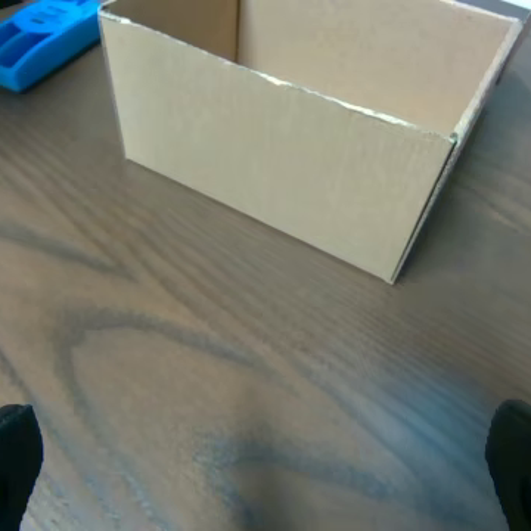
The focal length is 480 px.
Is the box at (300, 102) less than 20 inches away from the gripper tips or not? yes
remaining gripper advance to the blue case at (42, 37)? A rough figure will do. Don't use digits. thirteen inches
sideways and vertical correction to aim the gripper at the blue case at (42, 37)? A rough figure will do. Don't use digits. left by seven inches; up by three inches
